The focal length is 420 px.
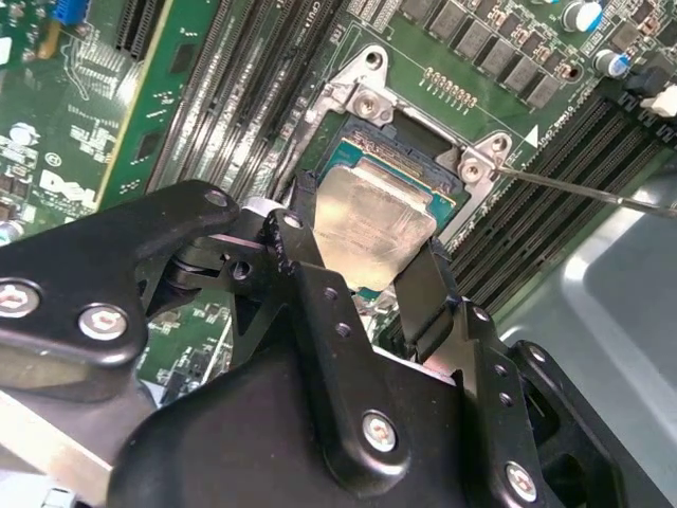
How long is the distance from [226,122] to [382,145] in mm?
55

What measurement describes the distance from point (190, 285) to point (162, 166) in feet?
0.234

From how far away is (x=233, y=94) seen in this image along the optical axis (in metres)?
0.140

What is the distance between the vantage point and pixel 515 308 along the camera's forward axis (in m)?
0.197

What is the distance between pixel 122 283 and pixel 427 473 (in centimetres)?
5.8

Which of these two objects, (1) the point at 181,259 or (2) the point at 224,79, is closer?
(1) the point at 181,259

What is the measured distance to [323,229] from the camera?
14.5 centimetres

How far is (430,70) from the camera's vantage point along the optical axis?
0.139 meters

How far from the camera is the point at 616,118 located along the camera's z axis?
14.8 cm

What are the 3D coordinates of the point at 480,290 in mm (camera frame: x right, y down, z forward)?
(66, 18, 191)

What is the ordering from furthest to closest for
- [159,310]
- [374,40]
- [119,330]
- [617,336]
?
[617,336] → [374,40] → [159,310] → [119,330]

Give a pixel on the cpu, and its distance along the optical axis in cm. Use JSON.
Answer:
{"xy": [370, 217], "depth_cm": 14.2}

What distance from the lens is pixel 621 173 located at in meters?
0.160

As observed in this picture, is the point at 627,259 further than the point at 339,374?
Yes

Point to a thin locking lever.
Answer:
(582,188)

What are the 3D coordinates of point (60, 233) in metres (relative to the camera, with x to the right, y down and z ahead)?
(-0.047, -0.003, 0.071)

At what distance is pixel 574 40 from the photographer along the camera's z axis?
0.136m

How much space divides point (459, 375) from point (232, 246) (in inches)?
2.42

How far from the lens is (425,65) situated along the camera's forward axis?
138 millimetres
